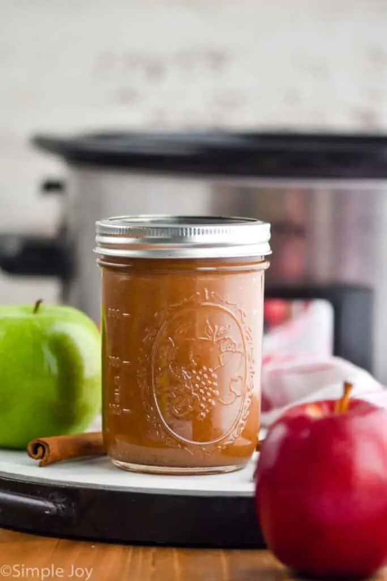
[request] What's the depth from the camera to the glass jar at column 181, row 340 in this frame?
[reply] 22.1in
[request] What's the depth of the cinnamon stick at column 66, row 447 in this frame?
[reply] 23.3in
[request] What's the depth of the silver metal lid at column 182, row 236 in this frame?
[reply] 22.1in
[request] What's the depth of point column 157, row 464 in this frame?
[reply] 22.5in
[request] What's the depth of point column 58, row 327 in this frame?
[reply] 24.4in
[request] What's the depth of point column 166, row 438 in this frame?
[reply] 22.3in
